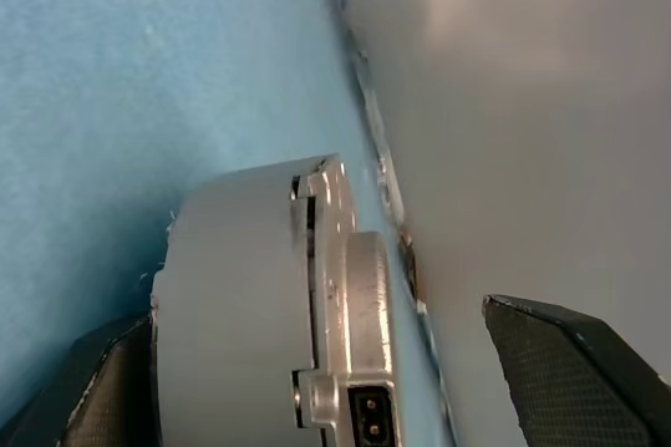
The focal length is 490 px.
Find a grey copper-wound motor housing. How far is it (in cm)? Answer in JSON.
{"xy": [275, 361], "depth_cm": 7.6}
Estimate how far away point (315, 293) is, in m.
0.079
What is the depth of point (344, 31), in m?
0.493
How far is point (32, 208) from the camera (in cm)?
10.0
